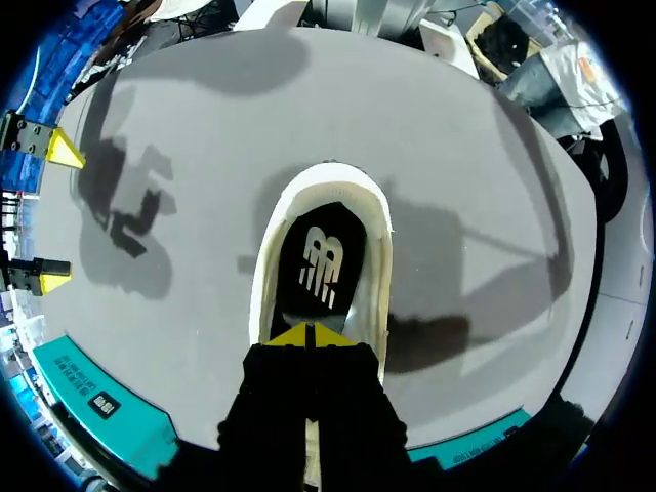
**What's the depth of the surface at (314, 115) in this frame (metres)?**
Looks like 0.194 m.

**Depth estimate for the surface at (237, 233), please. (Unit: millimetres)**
I'd estimate 198 mm.

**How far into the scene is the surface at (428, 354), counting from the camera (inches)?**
8.2 in or so.

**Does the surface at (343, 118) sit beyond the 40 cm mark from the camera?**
no

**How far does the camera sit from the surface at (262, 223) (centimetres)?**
Somewhere near 19.8 cm.

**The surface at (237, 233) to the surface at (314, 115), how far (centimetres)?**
Straight line: 14.2 cm.

